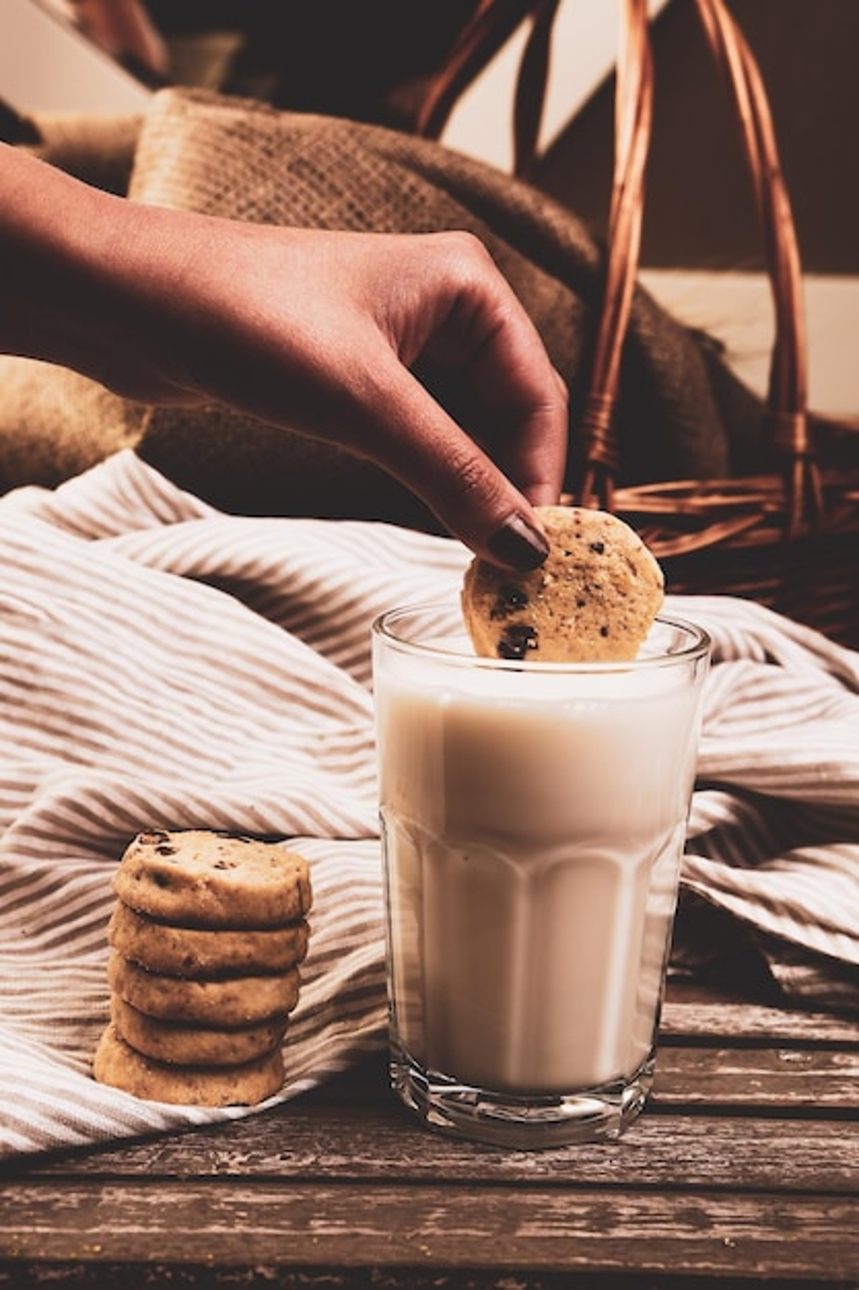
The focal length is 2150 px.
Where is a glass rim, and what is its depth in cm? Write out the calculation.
Pixel: (534, 666)
Edges: (373, 633), (707, 654)
Size in the image = √((707 - 373)² + (654 - 633)²) = 335 px
True size ≈ 8.5 cm
Distance from the camera = focal length · true size / size in the image = 2150 · 8.5 / 335 = 54.6 cm
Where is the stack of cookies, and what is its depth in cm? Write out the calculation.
Pixel: (202, 967)
Edges: (182, 1103), (225, 835)
Size in the image = √((225 - 182)² + (1103 - 835)²) = 271 px
True size ≈ 6.8 cm
Distance from the camera = focal length · true size / size in the image = 2150 · 6.8 / 271 = 53.9 cm
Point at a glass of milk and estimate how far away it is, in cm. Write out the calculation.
Pixel: (530, 872)
Edges: (522, 1144), (534, 666)
Size in the image = √((534 - 522)² + (1144 - 666)²) = 478 px
True size ≈ 12.0 cm
Distance from the camera = focal length · true size / size in the image = 2150 · 12.0 / 478 = 54.0 cm
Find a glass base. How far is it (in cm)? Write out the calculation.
Pixel: (518, 1109)
Edges: (394, 1091), (635, 1117)
Size in the image = √((635 - 394)² + (1117 - 1091)²) = 242 px
True size ≈ 6.1 cm
Distance from the camera = focal length · true size / size in the image = 2150 · 6.1 / 242 = 54.2 cm
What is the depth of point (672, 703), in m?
0.53
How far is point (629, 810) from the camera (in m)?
0.53
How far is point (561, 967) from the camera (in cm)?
54.4
